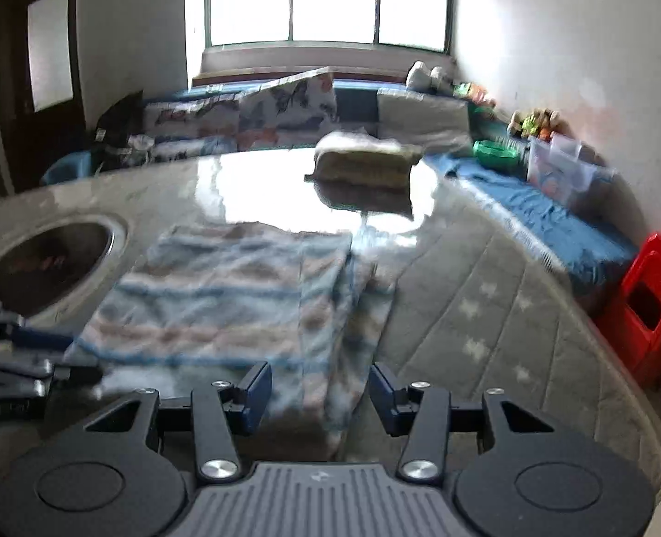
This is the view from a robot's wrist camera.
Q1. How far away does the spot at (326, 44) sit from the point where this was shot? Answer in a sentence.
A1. The camera's distance to the spot at (326, 44) comes out to 7.5 feet.

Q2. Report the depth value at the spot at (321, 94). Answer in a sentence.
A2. From the lens, the spot at (321, 94) is about 5.8 feet away.

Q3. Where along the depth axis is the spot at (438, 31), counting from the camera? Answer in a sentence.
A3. The scene depth at the spot at (438, 31) is 7.7 feet.

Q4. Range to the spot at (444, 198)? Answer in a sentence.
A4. The spot at (444, 198) lies at roughly 1.5 feet from the camera.

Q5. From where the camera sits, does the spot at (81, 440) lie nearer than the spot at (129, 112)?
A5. Yes.

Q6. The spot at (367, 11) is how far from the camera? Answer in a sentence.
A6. The spot at (367, 11) has a depth from the camera of 7.3 feet.

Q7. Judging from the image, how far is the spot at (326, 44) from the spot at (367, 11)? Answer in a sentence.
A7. Going straight from the spot at (326, 44) to the spot at (367, 11) covers 1.6 feet.

